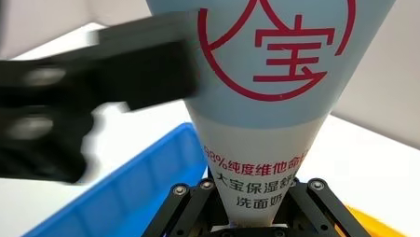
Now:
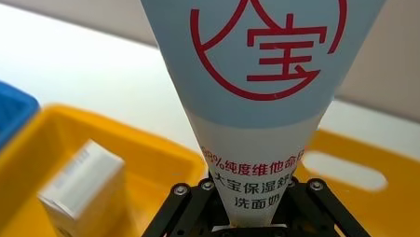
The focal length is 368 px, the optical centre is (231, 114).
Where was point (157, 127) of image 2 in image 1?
[412, 235]
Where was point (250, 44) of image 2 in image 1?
moved
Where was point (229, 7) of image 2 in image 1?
moved
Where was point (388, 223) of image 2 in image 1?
out of view
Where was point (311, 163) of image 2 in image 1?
out of view
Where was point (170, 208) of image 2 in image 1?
on the gripper
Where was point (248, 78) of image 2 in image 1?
moved
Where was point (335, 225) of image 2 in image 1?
on the gripper
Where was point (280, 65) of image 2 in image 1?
moved
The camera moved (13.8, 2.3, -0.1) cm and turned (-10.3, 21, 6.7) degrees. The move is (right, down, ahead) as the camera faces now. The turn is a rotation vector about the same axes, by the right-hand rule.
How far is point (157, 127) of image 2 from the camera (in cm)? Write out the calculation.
Match in image 1: (412, 235)
Lens distortion: small
Corrected for the turn = (412, 235) rotated by (10.3, -21, -6.7) degrees = (268, 145)
Disparity in x = 268 − 157 = 111 px
Pixels from centre = 268 − 231 = 37 px
Depth = (focal length × move right − pixels from centre × move ahead) / disparity = (368 × 13.8 − 37 × (-0.1)) / 111 = (5078.4 − (-3.7)) / 111 = 5082.1 / 111 = 45.8 cm
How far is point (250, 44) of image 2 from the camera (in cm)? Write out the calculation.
Match in image 1: it moved, so can't triangulate
Estimated depth ≈ 7.9 cm
